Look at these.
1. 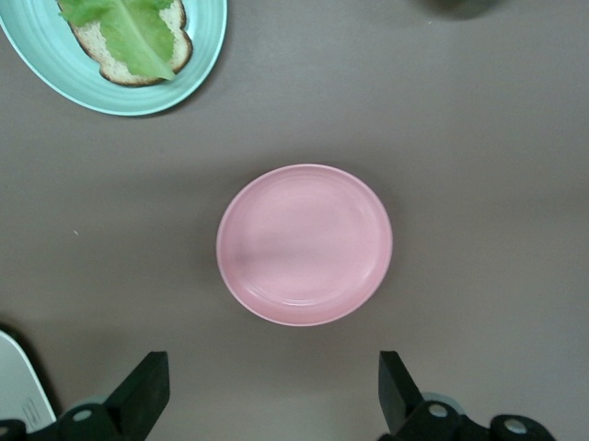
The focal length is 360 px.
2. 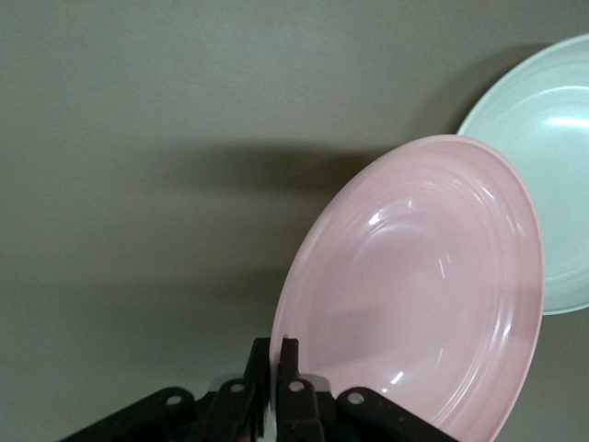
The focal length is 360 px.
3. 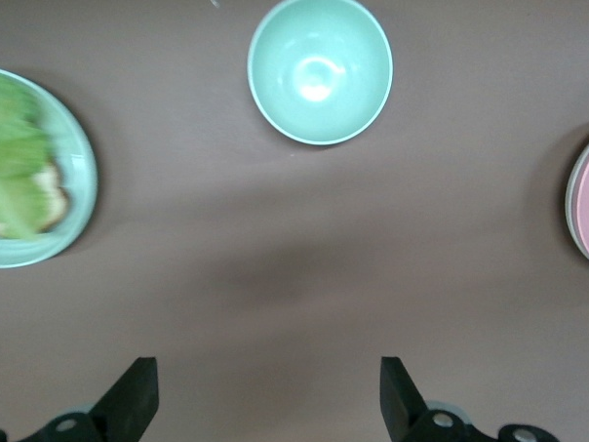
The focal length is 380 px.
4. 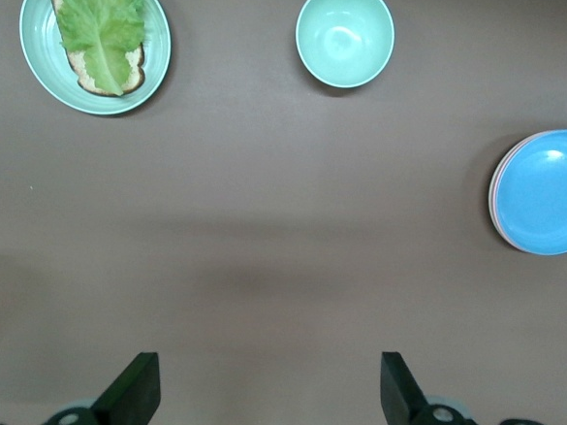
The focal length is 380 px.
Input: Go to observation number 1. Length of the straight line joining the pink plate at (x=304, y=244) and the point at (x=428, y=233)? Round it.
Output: ~15 cm
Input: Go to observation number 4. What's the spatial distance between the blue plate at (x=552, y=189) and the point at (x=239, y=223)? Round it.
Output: ~51 cm
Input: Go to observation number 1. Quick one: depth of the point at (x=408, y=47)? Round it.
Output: ~37 cm
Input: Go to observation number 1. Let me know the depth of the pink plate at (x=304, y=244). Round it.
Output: ~43 cm
